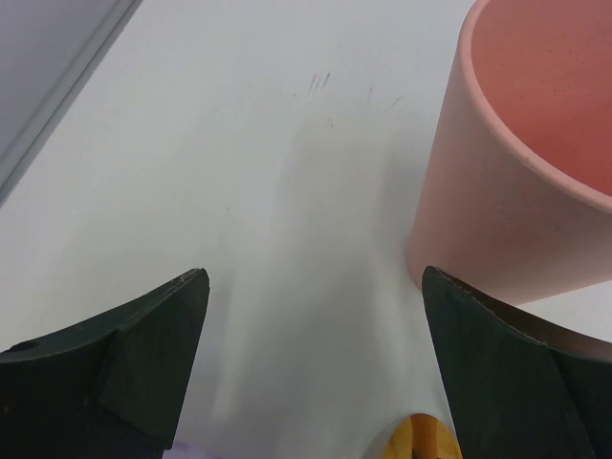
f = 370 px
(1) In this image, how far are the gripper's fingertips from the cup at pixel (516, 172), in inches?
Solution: ~3.4 inches
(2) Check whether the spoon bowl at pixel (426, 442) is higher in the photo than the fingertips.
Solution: No
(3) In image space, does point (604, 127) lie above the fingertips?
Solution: Yes
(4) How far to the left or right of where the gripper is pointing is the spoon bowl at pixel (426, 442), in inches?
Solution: Right 2.0 inches
